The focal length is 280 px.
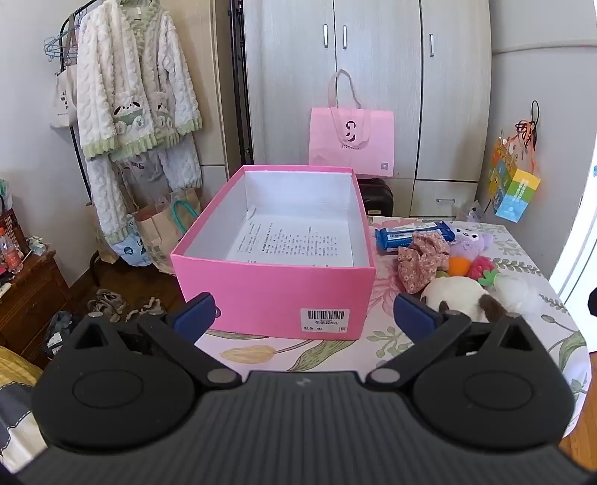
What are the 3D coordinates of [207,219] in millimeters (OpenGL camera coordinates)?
(-123, 16, -353)

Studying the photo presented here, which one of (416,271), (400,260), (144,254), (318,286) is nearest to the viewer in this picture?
(318,286)

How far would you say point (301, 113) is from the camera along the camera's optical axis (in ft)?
3.407

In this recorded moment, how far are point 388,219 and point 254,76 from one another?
81.2 centimetres

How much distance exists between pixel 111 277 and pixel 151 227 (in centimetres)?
64.4

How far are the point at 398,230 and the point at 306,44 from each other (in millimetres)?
853

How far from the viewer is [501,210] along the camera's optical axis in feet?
2.523

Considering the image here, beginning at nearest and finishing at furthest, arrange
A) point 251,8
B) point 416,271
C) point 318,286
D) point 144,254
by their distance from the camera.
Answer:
point 318,286
point 416,271
point 251,8
point 144,254

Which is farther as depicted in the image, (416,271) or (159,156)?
(159,156)

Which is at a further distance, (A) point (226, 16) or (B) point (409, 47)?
(A) point (226, 16)

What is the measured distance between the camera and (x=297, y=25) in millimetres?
850

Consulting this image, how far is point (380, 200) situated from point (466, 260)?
629mm

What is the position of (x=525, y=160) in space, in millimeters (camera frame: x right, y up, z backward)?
(747, 238, -681)

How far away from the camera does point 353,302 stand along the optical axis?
0.867ft

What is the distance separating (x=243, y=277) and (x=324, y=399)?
215 millimetres

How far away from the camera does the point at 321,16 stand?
0.825 meters

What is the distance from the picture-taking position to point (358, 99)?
0.994m

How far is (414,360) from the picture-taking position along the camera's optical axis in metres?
0.065

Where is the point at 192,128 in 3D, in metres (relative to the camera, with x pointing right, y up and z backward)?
(-0.447, 0.424, -1.026)

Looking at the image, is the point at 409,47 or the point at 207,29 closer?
the point at 409,47

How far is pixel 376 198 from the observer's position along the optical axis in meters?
0.970

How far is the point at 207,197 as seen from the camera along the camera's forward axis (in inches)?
54.25

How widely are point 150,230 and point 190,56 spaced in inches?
31.42
